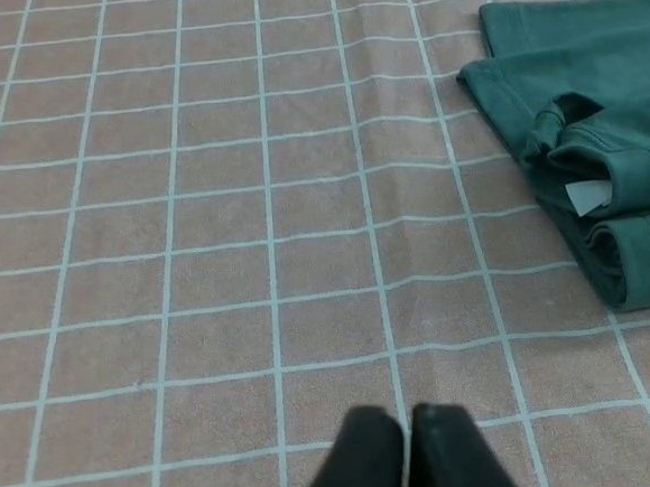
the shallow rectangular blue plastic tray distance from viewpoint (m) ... Not in view
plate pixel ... Not found
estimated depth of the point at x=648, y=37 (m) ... 0.54
